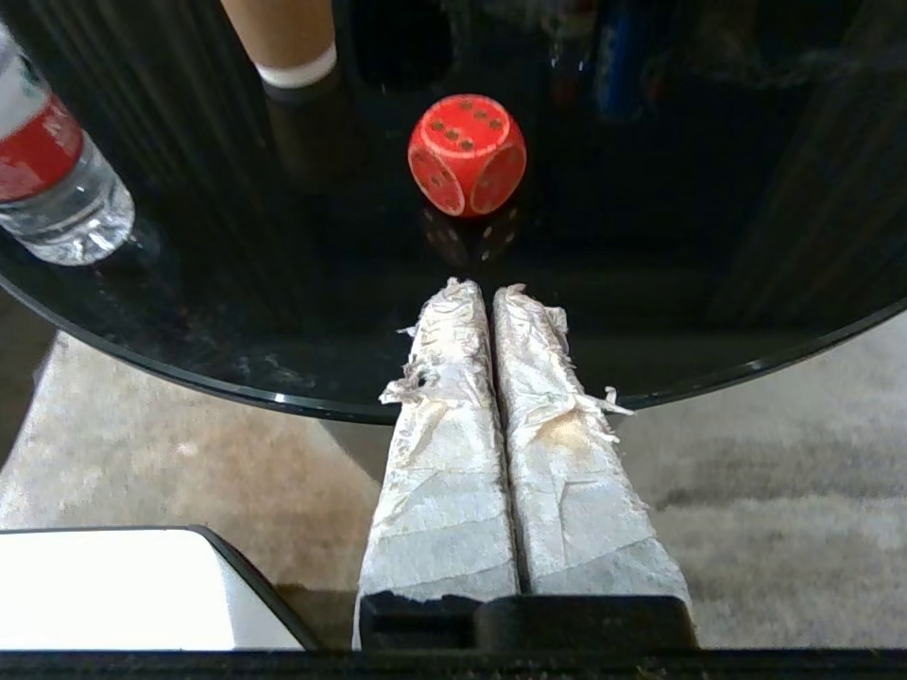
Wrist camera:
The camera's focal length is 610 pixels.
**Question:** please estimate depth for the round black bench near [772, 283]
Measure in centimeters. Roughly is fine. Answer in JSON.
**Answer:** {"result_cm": 32}

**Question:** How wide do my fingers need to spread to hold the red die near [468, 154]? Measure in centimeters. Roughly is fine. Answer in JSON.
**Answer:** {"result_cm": 6}

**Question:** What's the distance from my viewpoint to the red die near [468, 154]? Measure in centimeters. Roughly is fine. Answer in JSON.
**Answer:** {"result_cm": 31}

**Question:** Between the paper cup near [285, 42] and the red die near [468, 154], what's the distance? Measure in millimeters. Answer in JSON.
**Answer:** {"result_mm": 175}

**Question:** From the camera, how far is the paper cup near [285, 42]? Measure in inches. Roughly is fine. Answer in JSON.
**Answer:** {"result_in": 16}

